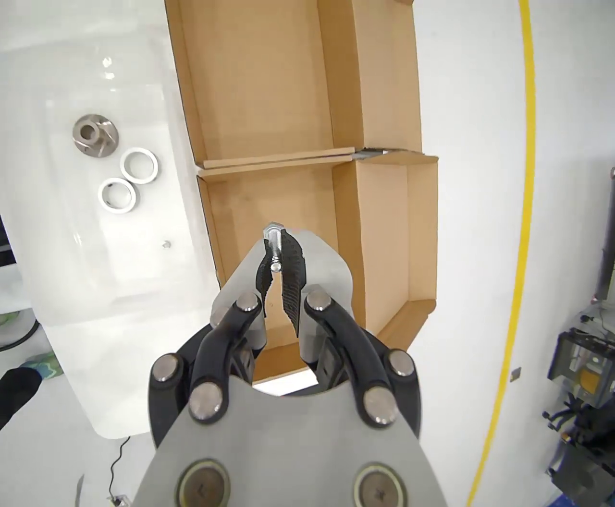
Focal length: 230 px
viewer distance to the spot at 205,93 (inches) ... 12.6
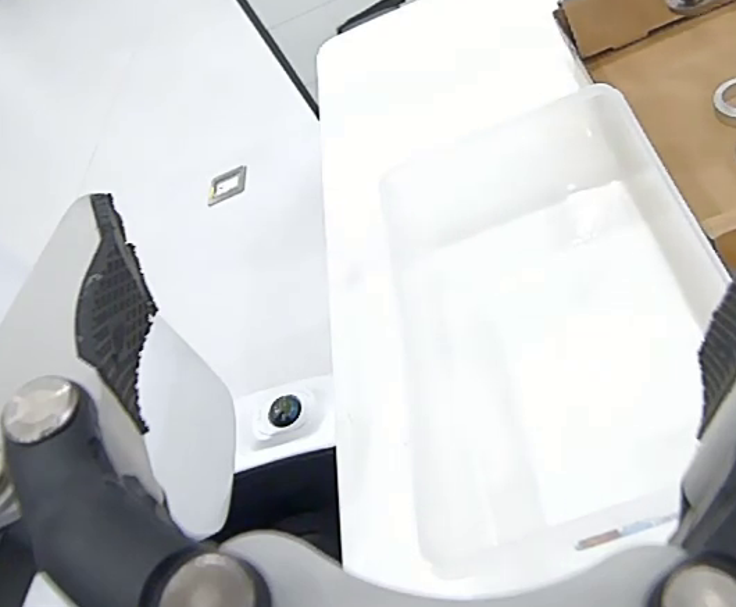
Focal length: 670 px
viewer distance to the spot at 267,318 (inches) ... 63.6
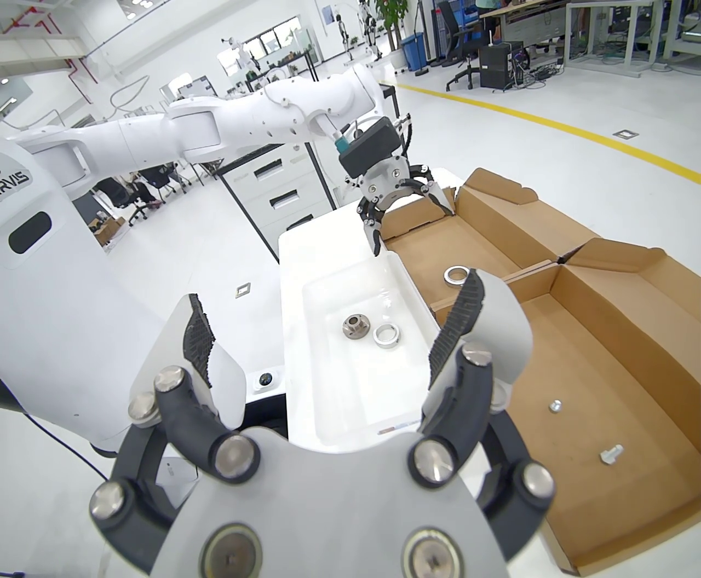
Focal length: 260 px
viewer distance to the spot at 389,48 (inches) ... 204.7
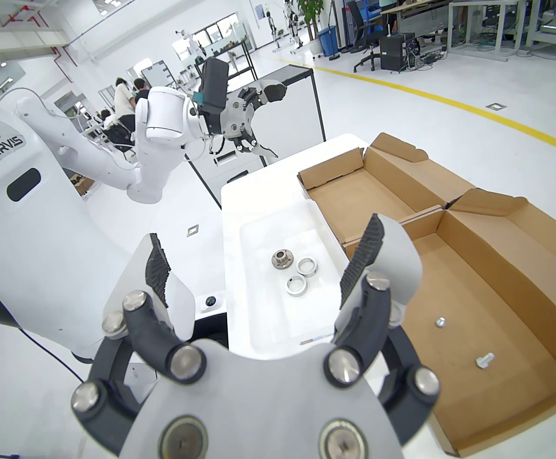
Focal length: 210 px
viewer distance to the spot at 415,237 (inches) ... 17.2
